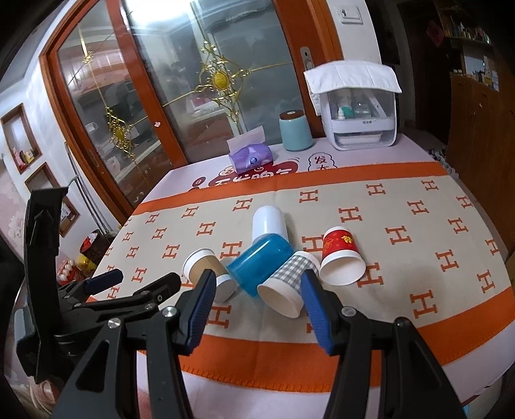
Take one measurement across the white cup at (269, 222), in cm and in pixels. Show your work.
Physical size ≈ 6.3 cm
Opposite edges: (252, 224), (284, 222)
Apparent size = √((284 − 252)² + (224 − 222)²) = 32 px
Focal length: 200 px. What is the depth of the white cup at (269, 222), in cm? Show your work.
Depth = focal length × physical size ÷ apparent size = 200 × 6.3 ÷ 32 = 39.4 cm
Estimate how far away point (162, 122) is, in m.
0.762
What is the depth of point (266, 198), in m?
0.518
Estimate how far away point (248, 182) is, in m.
0.603
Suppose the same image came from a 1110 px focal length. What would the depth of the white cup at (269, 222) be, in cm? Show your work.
Depth = focal length × physical size ÷ apparent size = 1110 × 6.3 ÷ 32 = 218.5 cm
